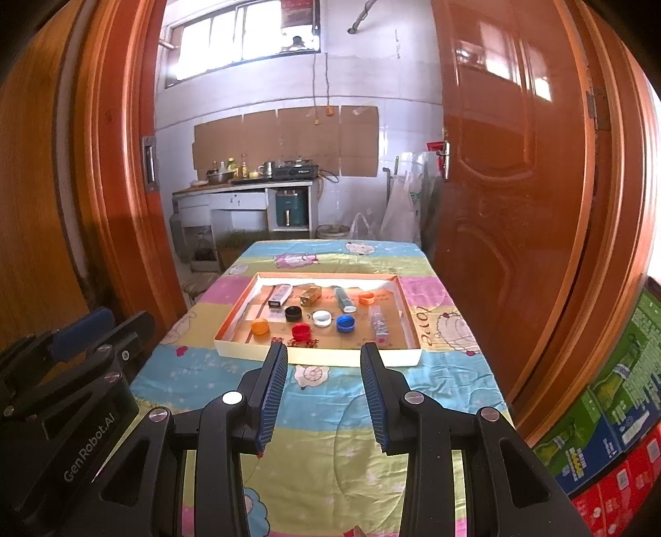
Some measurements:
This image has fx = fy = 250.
Q1. Tell me which of the point at <131, 355> and the point at <182, 275> sits nearer to the lens.
A: the point at <131, 355>
B: the point at <182, 275>
A1. A

Q2. How far into the scene is the point at <474, 221>, counting from the camera?
A: 1327 mm
B: 798 mm
C: 289 mm
D: 480 mm
A2. B

Q3. How far away from the viewer does the point at <481, 327> sit?
A: 755 mm
B: 163 mm
C: 351 mm
D: 76 mm
A3. A

Q4. Work out how far the point at <279, 483> is from the camera's viewpoint.
A: 194 mm
B: 323 mm
A4. A

